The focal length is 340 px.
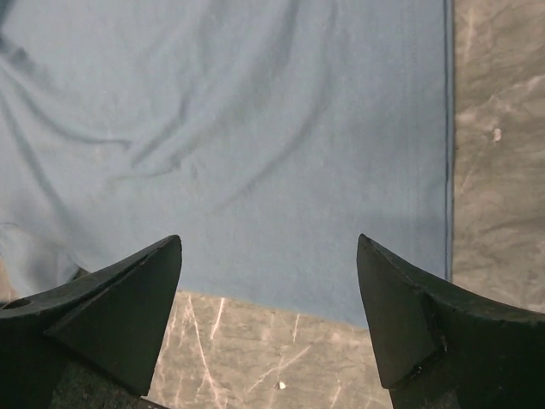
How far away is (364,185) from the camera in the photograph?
23.6cm

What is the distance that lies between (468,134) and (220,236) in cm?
20.9

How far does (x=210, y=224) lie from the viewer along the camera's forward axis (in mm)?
310

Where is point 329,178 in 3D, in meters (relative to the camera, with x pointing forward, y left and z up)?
(0.248, -0.042, 0.019)

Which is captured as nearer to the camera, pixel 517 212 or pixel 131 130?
pixel 517 212

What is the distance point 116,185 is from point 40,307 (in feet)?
1.041

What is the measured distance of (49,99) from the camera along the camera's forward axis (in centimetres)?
39.5

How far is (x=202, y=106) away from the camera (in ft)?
0.955

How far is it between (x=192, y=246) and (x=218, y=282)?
0.139 feet

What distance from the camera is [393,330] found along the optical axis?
0.325 feet

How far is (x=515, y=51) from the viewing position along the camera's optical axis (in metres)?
0.183

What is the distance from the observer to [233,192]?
291 mm

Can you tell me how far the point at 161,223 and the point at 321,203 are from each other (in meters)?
0.174

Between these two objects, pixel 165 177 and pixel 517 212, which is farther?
pixel 165 177

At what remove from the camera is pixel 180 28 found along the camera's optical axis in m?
0.287

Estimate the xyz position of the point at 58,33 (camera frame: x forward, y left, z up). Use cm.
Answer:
(36.5, 23.1, 18.5)

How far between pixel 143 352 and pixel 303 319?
18.9cm

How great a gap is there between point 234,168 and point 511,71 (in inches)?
7.89

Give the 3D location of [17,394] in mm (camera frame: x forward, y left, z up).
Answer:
(63, 47, -35)

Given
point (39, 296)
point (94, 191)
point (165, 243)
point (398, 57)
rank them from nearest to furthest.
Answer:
1. point (39, 296)
2. point (165, 243)
3. point (398, 57)
4. point (94, 191)

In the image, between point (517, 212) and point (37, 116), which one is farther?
point (37, 116)

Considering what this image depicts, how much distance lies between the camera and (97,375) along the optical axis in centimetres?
8.3

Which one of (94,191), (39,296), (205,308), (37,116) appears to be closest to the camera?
(39,296)
